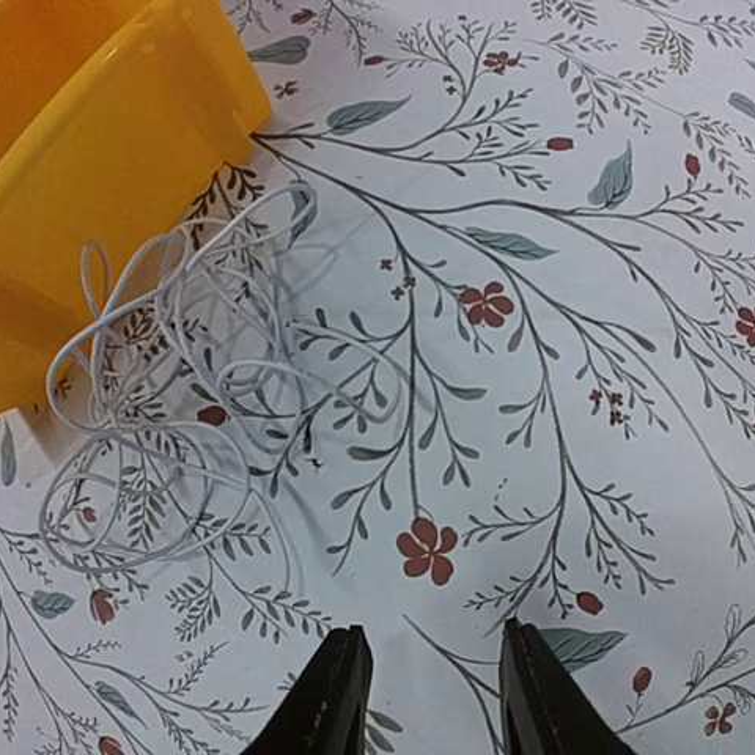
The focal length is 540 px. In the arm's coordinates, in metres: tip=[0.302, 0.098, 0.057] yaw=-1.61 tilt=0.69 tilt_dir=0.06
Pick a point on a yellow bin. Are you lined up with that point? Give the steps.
Yellow bin: at (164, 106)
Where the gripper would land if it went straight down: (444, 602)
Error right in the picture ~ -0.078 m
Error up in the picture ~ 0.142 m
Picture right, in the arm's axes = (cos(yaw), sin(yaw)) = (cos(-1.61), sin(-1.61)) = (-0.039, -0.999)
Picture up, in the arm's axes = (-sin(yaw), cos(yaw)) = (0.999, -0.039)
Move = error right * picture right + error up * picture up = -0.078 * (-0.039, -0.999) + 0.142 * (0.999, -0.039) = (0.145, 0.072) m
New position = tip + move = (0.302, 0.098) + (0.145, 0.072) = (0.447, 0.170) m
Distance to move = sqrt(0.145**2 + 0.072**2) = 0.162 m
Lined up (within 0.02 m)? 0.162 >= 0.02, so no
